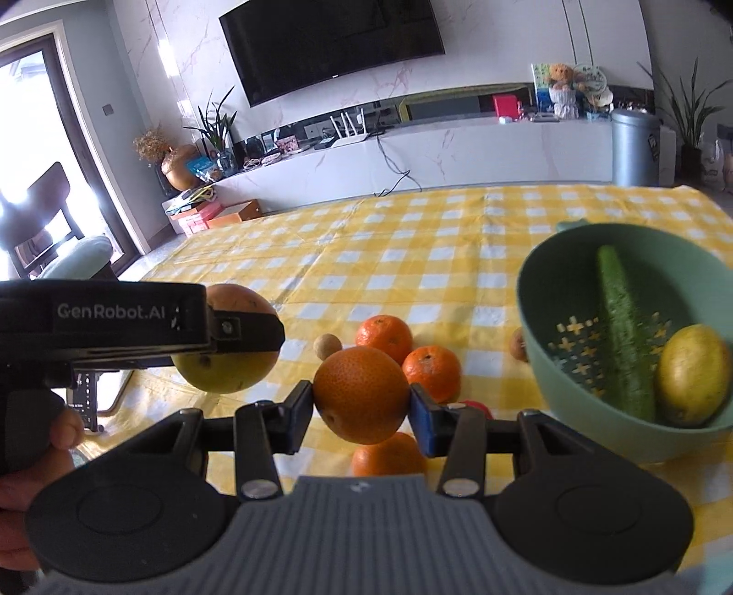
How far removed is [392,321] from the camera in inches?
10.87

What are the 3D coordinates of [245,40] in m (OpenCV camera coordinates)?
(-0.692, -1.597, 1.491)

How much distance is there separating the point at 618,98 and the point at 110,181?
11.381ft

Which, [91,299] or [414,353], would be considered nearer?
[91,299]

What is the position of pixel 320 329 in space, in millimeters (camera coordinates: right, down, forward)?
(-43, 22, 350)

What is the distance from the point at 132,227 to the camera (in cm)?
229.4

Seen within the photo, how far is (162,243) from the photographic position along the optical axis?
247.2 cm

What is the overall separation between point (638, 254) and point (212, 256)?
659 millimetres

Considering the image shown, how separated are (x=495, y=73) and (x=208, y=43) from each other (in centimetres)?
182.3

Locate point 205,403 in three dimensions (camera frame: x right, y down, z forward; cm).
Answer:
(-15.3, 9.4, 30.3)

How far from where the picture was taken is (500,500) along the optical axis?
0.164ft

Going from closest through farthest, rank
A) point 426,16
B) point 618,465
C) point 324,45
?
point 618,465 < point 426,16 < point 324,45

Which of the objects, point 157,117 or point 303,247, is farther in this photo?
point 157,117

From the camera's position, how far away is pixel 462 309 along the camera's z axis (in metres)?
0.315

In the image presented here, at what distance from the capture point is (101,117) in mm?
1788

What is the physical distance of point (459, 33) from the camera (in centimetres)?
129.4

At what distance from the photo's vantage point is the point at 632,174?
3.511 ft

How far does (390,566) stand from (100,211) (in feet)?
10.086

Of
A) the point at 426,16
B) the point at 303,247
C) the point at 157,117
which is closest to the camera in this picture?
the point at 303,247

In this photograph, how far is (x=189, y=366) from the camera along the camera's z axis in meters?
0.144

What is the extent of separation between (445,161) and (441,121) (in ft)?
0.923

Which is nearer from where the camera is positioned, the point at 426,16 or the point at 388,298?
the point at 388,298

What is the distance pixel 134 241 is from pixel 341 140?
1924 mm
